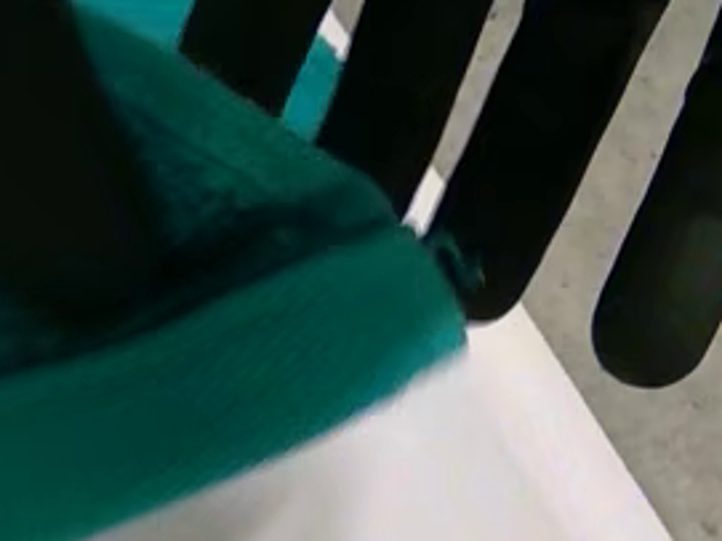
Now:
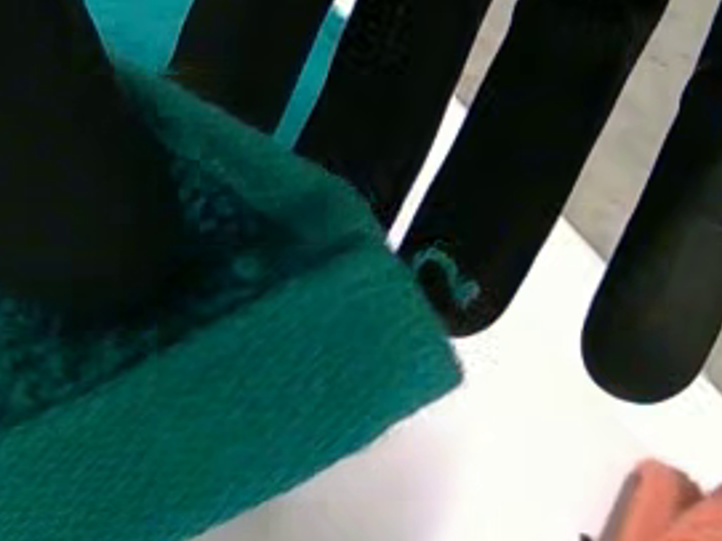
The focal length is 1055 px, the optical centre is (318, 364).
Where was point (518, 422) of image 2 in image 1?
[461, 507]
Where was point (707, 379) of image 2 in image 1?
[637, 482]
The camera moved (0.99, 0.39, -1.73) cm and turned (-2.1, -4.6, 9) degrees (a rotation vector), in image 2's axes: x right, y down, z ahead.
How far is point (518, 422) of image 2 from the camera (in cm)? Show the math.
In image 1: (461, 507)
Lens distortion: small
Corrected for the turn = (461, 507) rotated by (2.1, 4.6, -9) degrees = (565, 439)
Parallax in x = 565 − 518 = 47 px
Pixels from centre = 565 − 318 = 247 px
Depth = (focal length × move right − pixels from centre × move ahead) ÷ parallax = (1055 × 0.99 − 247 × (-1.73)) ÷ 47 = (1044.45 − (-427.31)) ÷ 47 = 1471.76 ÷ 47 = 31.3 cm
